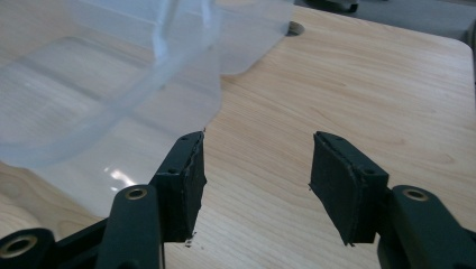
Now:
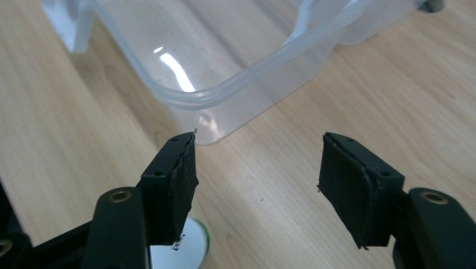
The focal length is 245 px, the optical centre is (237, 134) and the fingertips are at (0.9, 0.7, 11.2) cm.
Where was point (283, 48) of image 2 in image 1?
[144, 76]
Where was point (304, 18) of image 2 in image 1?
[161, 48]
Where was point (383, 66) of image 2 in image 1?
[277, 81]
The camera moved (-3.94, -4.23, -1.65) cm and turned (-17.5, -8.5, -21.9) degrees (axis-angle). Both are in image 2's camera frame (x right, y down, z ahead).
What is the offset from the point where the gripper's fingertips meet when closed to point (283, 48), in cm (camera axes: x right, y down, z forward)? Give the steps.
Same point in image 1: (144, 76)
Lens distortion: small
Corrected for the turn = (144, 76) rotated by (17.5, 8.5, 21.9) degrees = (219, -35)
Shift in y = -35 - 48 = -83 px
Pixels from centre = -35 - 134 = -169 px
Depth = (focal length × move down - pixels from centre × move ahead) / shift = (245 × (-4.23) - (-169) × (-1.65)) / (-83) = (-1036.35 - 278.85) / (-83) = -1315.2 / (-83) = 15.8 cm
Right of the camera = (x - centre x) × depth / focal length = (283 - 237) × 15.8 / 245 = 3.0 cm
Down from the camera = (y - centre y) × depth / focal length = (48 - 134) × 15.8 / 245 = -5.5 cm
Offset = (right, down, depth) - fingertips = (3.0, -5.5, 15.8) - (0.9, 0.7, 11.2) = (2.1, -6.2, 4.6) cm
Between the fingers? no
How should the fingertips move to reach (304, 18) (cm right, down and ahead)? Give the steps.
Same point in image 1: (161, 48)
Lens distortion: small
Corrected for the turn = (161, 48) rotated by (17.5, 8.5, 21.9) degrees = (247, -65)
Shift in y = -65 - 18 = -83 px
Pixels from centre = -65 - 134 = -199 px
Depth = (focal length × move down - pixels from centre × move ahead) / shift = (245 × (-4.23) - (-199) × (-1.65)) / (-83) = (-1036.35 - 328.35) / (-83) = -1364.7 / (-83) = 16.4 cm
Right of the camera = (x - centre x) × depth / focal length = (304 - 237) × 16.4 / 245 = 4.5 cm
Down from the camera = (y - centre y) × depth / focal length = (18 - 134) × 16.4 / 245 = -7.8 cm
Offset = (right, down, depth) - fingertips = (4.5, -7.8, 16.4) - (0.9, 0.7, 11.2) = (3.6, -8.5, 5.2) cm
Between the fingers? no
